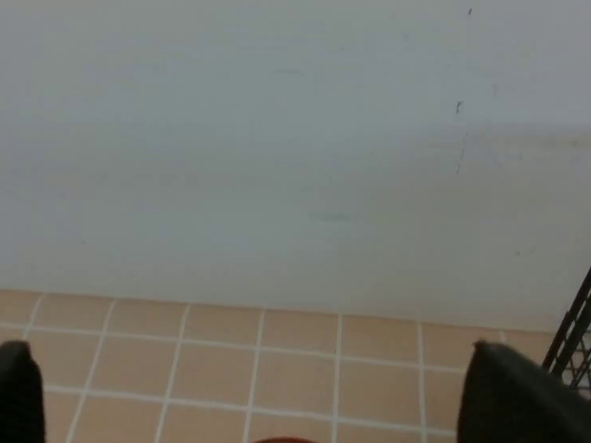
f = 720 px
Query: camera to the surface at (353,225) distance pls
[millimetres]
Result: 407
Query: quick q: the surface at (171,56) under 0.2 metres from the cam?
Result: No.
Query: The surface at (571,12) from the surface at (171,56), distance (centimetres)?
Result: 17.4
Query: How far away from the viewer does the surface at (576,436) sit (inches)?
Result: 3.5
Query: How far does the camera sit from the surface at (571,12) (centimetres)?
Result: 31.1
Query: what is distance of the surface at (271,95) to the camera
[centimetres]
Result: 34.7
